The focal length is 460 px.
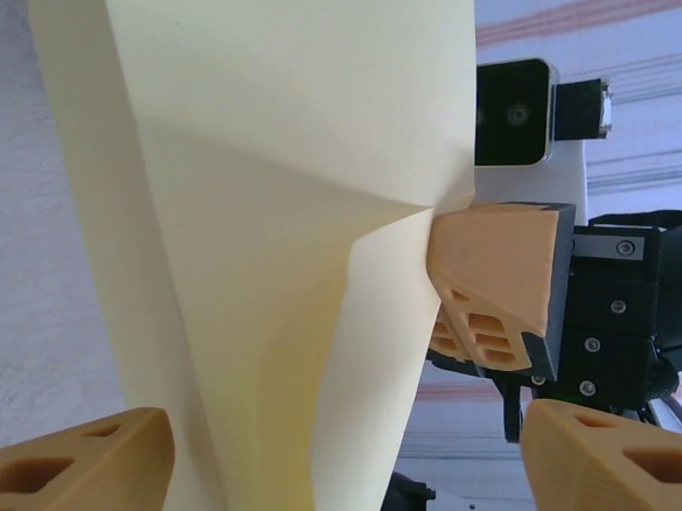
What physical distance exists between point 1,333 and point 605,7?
2.307 feet

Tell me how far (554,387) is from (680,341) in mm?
98

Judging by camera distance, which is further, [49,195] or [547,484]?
[49,195]

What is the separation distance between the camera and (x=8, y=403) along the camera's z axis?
0.708ft

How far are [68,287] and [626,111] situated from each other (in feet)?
2.132

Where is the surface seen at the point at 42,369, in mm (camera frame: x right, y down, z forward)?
(-156, 59, 234)

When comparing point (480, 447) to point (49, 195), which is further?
point (480, 447)

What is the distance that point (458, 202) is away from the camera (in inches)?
5.29

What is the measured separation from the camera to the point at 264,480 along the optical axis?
98 millimetres

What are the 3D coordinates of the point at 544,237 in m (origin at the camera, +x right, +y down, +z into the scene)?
(0.053, -0.005, 0.119)

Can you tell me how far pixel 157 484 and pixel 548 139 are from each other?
0.561ft

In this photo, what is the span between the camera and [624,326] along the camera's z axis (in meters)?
0.155

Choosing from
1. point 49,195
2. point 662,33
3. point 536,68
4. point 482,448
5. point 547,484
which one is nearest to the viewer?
point 547,484

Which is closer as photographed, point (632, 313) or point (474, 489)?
point (632, 313)

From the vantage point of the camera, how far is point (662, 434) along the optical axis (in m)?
0.073

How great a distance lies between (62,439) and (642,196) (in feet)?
2.268

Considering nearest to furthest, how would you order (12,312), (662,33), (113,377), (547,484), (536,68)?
(547,484)
(536,68)
(12,312)
(113,377)
(662,33)

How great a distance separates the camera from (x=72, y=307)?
256 millimetres

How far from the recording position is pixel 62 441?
76 millimetres

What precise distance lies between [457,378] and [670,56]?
0.522 meters

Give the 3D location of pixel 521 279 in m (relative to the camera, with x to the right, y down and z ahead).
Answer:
(0.047, 0.006, 0.119)

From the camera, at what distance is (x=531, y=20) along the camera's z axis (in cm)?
59.2

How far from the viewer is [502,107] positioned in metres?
0.182
